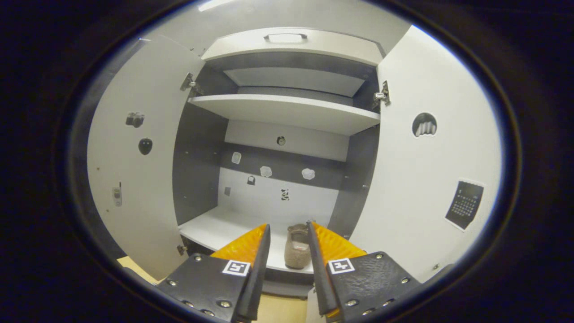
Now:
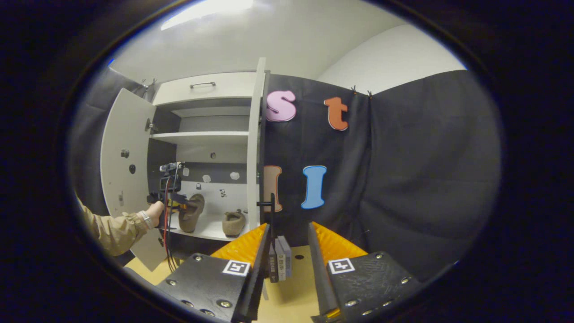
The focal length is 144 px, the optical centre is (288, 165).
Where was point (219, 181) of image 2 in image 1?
[283, 177]
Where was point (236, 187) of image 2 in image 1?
[306, 189]
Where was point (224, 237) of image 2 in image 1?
[284, 267]
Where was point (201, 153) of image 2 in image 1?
[264, 135]
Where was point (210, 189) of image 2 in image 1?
[268, 187]
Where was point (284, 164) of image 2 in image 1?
hidden
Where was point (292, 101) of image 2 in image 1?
hidden
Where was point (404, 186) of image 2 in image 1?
out of view
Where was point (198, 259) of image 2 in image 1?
on the gripper
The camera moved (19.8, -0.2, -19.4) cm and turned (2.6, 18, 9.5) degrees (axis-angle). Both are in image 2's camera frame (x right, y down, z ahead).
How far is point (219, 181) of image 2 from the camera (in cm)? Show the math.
Same point in image 1: (283, 177)
Lens distortion: too large to triangulate
Depth: about 70.9 cm
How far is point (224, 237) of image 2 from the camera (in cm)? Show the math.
Same point in image 1: (284, 267)
Lens distortion: too large to triangulate
Depth: about 45.5 cm
